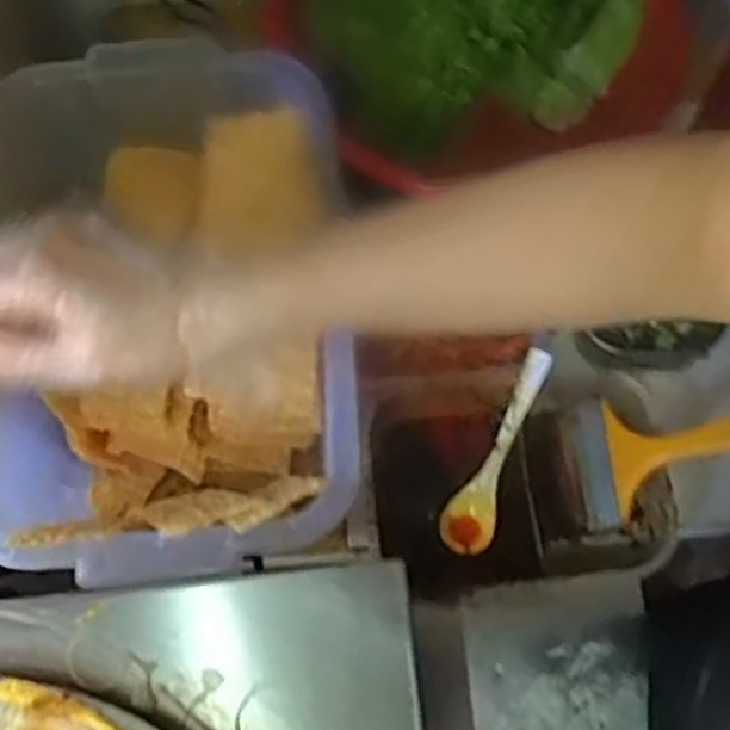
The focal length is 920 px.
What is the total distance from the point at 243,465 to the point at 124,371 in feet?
0.80

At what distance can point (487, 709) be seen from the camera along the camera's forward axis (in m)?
0.59

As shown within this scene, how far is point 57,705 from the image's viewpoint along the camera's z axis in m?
0.40

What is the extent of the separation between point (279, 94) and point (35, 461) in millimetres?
288

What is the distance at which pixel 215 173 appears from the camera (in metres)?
0.59

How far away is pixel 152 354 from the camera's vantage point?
1.280 feet

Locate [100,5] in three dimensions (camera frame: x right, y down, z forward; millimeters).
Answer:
(-220, -299, 786)

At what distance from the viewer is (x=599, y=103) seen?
0.72m

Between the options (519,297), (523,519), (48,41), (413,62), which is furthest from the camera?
(48,41)

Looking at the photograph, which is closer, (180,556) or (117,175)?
(180,556)

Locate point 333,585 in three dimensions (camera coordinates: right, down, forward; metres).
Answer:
(-0.015, 0.107, 0.441)

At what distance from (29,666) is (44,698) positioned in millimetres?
38

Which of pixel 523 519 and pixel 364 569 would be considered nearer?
pixel 364 569

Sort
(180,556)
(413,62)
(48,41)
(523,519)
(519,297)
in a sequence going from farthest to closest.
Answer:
1. (48,41)
2. (413,62)
3. (523,519)
4. (180,556)
5. (519,297)

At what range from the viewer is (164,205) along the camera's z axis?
2.077ft

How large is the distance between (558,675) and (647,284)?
0.32 meters

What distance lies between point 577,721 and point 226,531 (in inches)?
10.61

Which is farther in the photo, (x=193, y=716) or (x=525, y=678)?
(x=525, y=678)

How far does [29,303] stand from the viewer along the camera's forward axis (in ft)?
1.23

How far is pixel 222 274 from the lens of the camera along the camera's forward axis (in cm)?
37.7

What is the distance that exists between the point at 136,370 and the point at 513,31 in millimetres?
411

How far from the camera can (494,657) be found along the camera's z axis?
1.963 feet

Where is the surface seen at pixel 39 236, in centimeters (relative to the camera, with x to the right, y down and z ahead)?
(-13.1, -5.2, 37.7)
